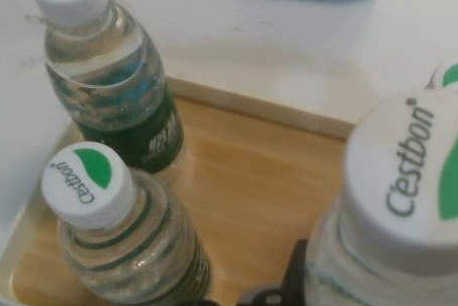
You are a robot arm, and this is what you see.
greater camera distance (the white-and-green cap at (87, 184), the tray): the tray
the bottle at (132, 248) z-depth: 11 inches
